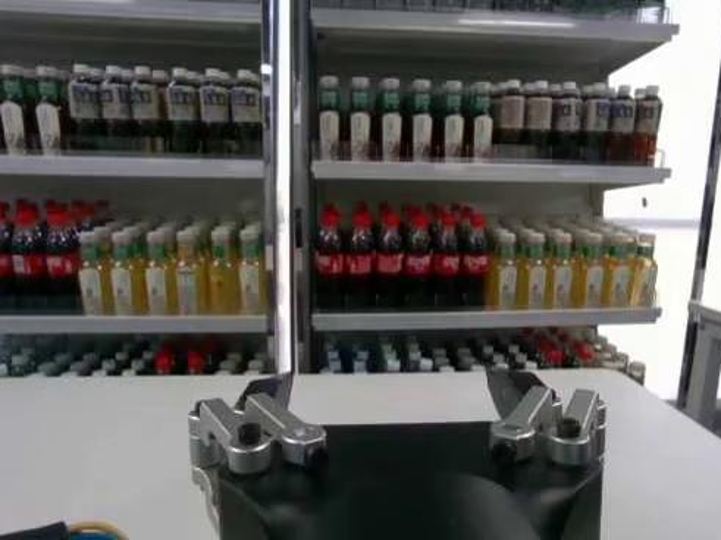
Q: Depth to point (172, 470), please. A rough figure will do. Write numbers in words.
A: Forty-four centimetres
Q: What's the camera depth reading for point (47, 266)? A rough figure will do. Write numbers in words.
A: One hundred fourteen centimetres
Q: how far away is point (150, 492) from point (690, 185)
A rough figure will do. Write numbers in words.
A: One hundred ninety-seven centimetres
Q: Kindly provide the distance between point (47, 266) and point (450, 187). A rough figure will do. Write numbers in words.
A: One hundred seven centimetres
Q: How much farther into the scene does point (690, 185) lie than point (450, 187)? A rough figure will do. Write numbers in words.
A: Twenty-four centimetres
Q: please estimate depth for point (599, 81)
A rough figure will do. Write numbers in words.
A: One hundred forty-six centimetres
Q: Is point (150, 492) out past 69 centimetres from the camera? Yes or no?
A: No
